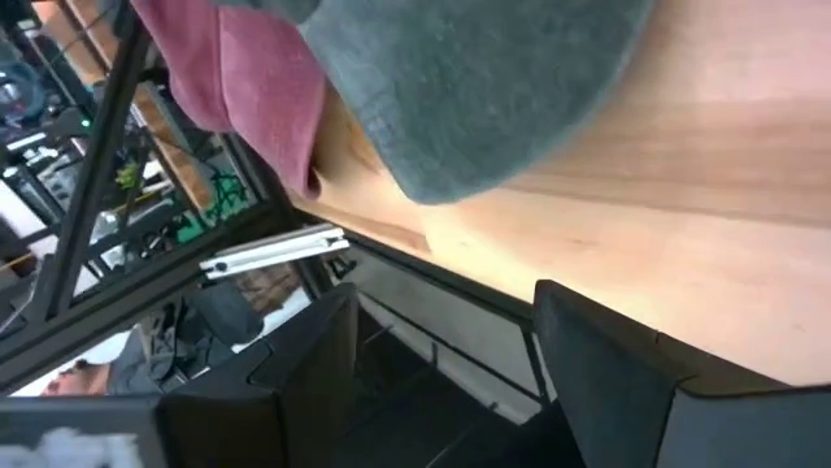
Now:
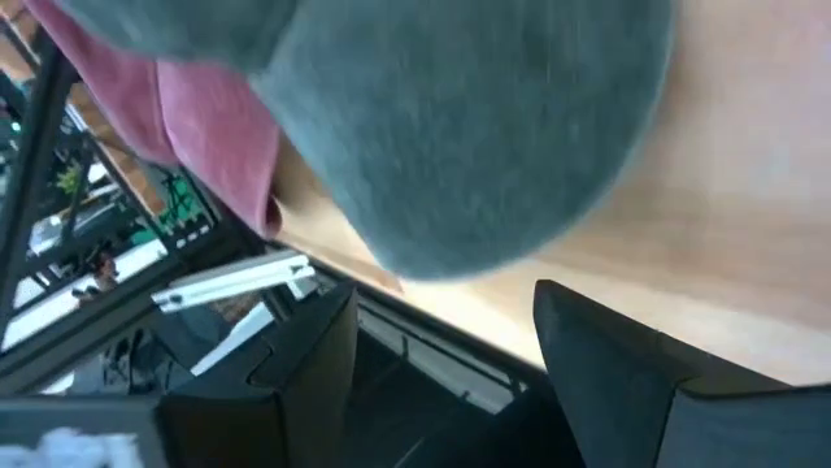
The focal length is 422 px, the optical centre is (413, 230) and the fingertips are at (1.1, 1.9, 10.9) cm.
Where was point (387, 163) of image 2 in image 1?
[416, 80]
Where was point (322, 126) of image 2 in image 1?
[363, 56]
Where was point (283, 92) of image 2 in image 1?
[330, 26]
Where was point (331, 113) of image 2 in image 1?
[371, 41]
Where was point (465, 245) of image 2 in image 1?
[481, 156]
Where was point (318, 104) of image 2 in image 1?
[361, 34]
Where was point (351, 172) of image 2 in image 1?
[385, 95]
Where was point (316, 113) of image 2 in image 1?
[358, 44]
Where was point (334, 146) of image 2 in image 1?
[372, 73]
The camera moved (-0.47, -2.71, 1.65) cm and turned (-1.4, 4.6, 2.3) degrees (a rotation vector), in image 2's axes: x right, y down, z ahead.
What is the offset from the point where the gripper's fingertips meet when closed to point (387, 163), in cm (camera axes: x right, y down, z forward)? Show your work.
In image 1: (416, 80)
Lens distortion: small
Without the rotation = (416, 80) rotated by (1.4, -4.6, -2.3) degrees = (376, 68)
Disparity in y = 68 − 163 = -95 px
Pixels from centre = 68 − 230 = -162 px
Depth = (focal length × move down − pixels from centre × move ahead) ÷ disparity = (422 × (-2.71) − (-162) × 1.65) ÷ (-95) = (-1143.62 − (-267.3)) ÷ (-95) = -876.32 ÷ (-95) = 9.2 cm
Right of the camera = (x − centre x) × depth ÷ focal length = (387 − 413) × 9.2 ÷ 422 = -0.6 cm
Down from the camera = (y − centre y) × depth ÷ focal length = (163 − 230) × 9.2 ÷ 422 = -1.5 cm
Offset = (right, down, depth) − fingertips = (-0.6, -1.5, 9.2) − (1.1, 1.9, 10.9) = (-1.7, -3.4, -1.7) cm
If I closed now, would that point be between the fingertips? no
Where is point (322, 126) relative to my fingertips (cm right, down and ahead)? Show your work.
In image 1: (363, 56)
Lens distortion: small
Without the rotation = (363, 56) rotated by (1.4, -4.6, -2.3) degrees = (320, 44)
Disparity in y = 44 − 126 = -82 px
Pixels from centre = 44 − 230 = -186 px
Depth = (focal length × move down − pixels from centre × move ahead) ÷ disparity = (422 × (-2.71) − (-186) × 1.65) ÷ (-82) = (-1143.62 − (-306.9)) ÷ (-82) = -836.72 ÷ (-82) = 10.2 cm
Right of the camera = (x − centre x) × depth ÷ focal length = (322 − 413) × 10.2 ÷ 422 = -2.2 cm
Down from the camera = (y − centre y) × depth ÷ focal length = (126 − 230) × 10.2 ÷ 422 = -2.5 cm
Offset = (right, down, depth) − fingertips = (-2.2, -2.5, 10.2) − (1.1, 1.9, 10.9) = (-3.3, -4.4, -0.7) cm
If I closed now, would that point be between the fingertips? no
